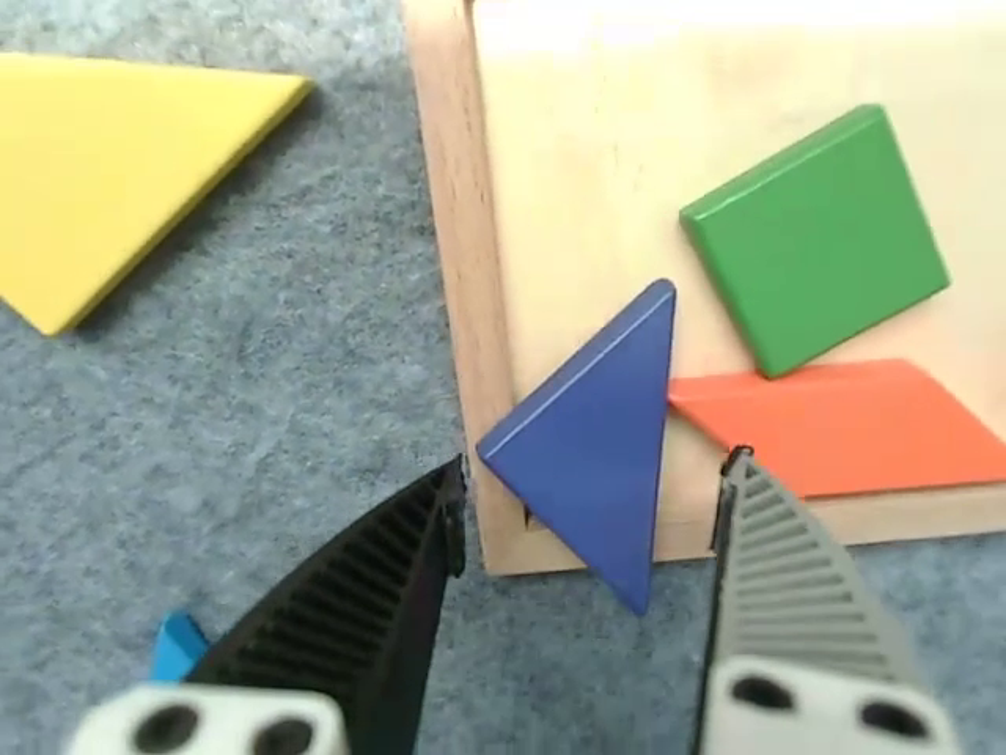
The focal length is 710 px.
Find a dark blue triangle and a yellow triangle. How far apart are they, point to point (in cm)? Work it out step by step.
Dark blue triangle: at (598, 441), depth ≈ 13.0 cm
Yellow triangle: at (112, 150), depth ≈ 11.8 cm
Gap across the image ≈ 9.6 cm
Depth gap = 13.0 − 11.8 = 1.2 cm
Straight-line distance = √(gap across the image² + depth gap²) = √(9.6² + 1.2²) = 9.7 cm
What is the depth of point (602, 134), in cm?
12.3
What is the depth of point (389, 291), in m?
0.136
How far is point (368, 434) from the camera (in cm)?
14.7
